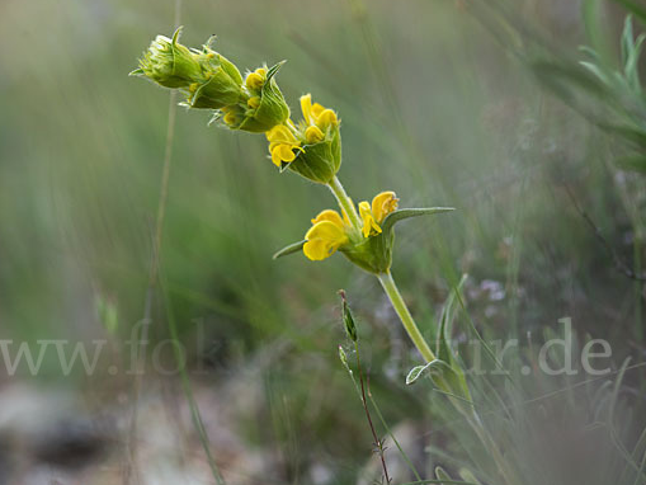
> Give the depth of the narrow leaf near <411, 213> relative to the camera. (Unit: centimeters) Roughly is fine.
38
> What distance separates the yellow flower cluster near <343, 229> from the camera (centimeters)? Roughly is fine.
41
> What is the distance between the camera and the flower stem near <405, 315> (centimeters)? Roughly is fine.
40
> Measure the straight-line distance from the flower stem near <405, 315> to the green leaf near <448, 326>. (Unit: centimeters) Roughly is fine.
2
